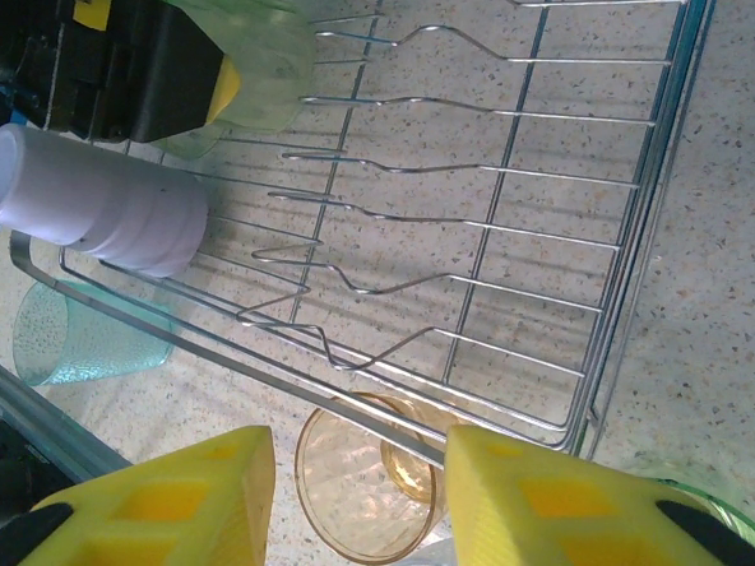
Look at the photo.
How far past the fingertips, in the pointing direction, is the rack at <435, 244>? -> Projected onto the approach axis, the distance from the fingertips to the rack at <435, 244> comes to 0.211 metres.
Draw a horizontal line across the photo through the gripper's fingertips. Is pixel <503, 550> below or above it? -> Pixel <503, 550> appears below the gripper's fingertips in the photo.
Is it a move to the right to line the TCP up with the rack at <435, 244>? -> Yes.
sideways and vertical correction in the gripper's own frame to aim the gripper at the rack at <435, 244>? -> To center the rack at <435, 244> on the tool axis, the gripper moves 0.049 metres to the right and 0.051 metres down.
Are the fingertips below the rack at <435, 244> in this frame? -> Yes.
